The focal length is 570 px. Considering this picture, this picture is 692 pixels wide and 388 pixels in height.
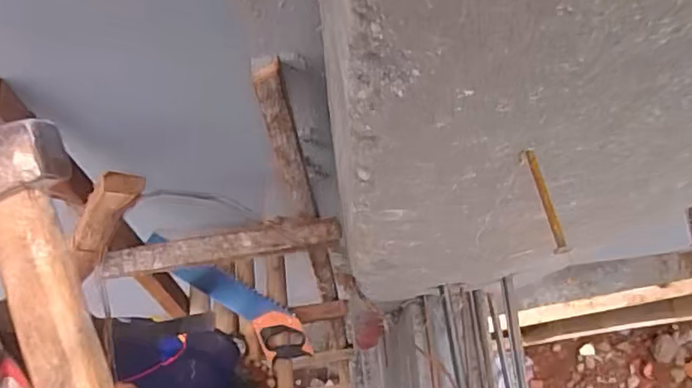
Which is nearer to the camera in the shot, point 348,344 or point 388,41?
point 388,41

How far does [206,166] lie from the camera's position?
1.028m

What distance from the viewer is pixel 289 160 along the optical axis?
89.0 centimetres

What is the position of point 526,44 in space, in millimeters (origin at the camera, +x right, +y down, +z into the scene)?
(53, -44, 170)

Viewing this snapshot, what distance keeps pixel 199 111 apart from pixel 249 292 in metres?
0.636

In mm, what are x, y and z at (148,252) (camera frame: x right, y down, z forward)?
(-363, 108, 1055)

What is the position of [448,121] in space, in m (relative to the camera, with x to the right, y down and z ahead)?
(0.039, -0.028, 0.219)

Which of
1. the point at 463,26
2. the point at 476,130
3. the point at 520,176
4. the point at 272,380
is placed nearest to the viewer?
the point at 463,26

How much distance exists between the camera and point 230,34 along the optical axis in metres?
0.686

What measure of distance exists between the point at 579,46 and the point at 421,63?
4.8cm

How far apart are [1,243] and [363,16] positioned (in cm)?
26.4

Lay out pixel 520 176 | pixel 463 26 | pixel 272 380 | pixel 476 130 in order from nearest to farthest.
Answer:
pixel 463 26, pixel 476 130, pixel 520 176, pixel 272 380

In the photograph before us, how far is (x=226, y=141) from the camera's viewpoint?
3.177 ft

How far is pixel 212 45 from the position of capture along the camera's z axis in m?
0.694

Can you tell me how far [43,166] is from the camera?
0.314 meters

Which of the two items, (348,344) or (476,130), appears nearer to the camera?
(476,130)

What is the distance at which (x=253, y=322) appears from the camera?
135.3 cm

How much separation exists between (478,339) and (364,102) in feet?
1.938

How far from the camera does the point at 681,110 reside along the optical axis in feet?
0.749

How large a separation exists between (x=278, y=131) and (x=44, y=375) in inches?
21.62

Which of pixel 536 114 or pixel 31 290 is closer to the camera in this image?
pixel 536 114

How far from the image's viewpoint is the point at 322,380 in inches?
90.21

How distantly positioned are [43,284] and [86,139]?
70.0 cm
